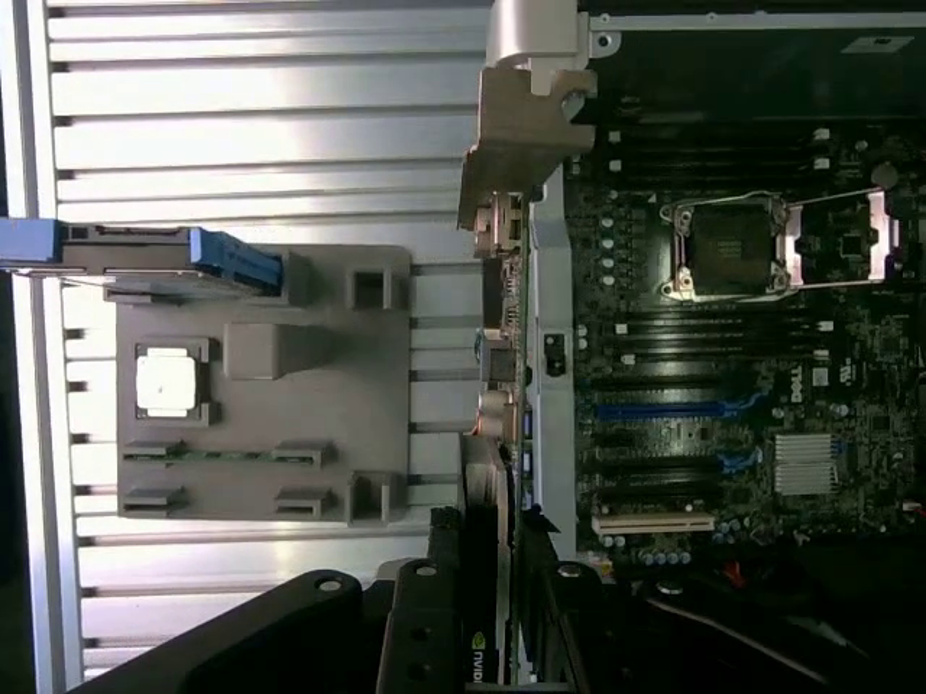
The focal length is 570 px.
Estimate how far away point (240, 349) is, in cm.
28.5
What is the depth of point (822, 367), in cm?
41.6
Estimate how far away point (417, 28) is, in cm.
42.5
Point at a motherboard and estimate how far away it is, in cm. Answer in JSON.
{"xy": [747, 256], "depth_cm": 41.1}
